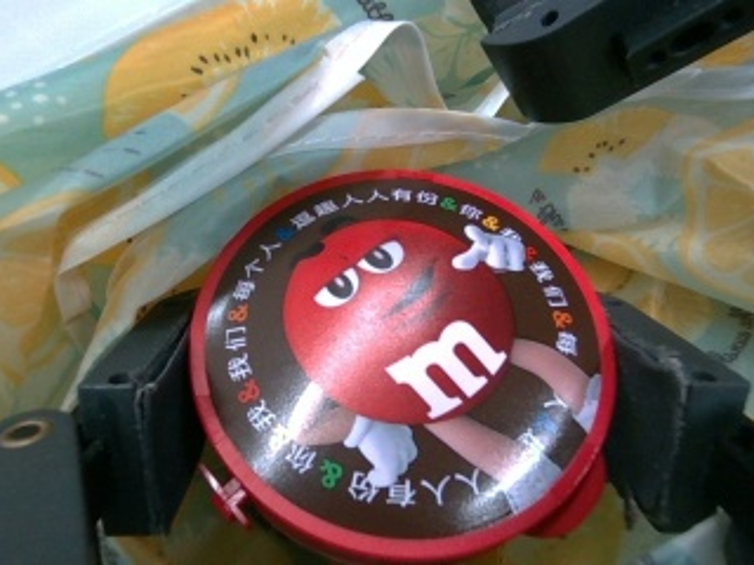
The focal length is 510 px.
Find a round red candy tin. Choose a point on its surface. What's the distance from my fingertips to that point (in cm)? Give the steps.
Where the fingertips would meet: at (389, 316), depth ≈ 11.4 cm
Round red candy tin: at (404, 356), depth ≈ 6.6 cm
Forward = object depth - fingertip depth = 6.6 - 11.4 = -4.8 cm
Right of the fingertips ≈ -0.2 cm
Down from the fingertips ≈ 0.2 cm
Total distance = sqrt(forward^2 + right^2 + down^2) = sqrt((-4.8)^2 + (-0.2)^2 + 0.2^2) = 4.8 cm
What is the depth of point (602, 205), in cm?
14.0
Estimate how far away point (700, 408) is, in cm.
6.3
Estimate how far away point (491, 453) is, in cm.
6.1
